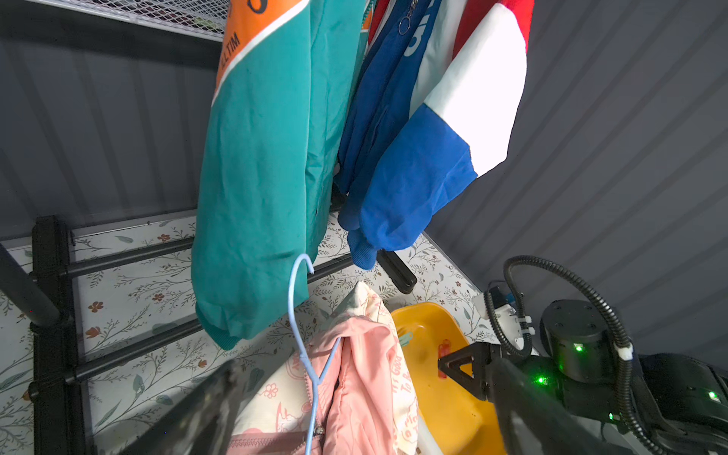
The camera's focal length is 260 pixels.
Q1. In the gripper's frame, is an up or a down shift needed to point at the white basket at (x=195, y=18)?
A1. You'd move up.

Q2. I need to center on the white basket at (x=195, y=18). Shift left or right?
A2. Hmm, left.

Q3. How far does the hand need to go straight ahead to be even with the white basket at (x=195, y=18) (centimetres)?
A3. The white basket at (x=195, y=18): 32.4 centimetres.

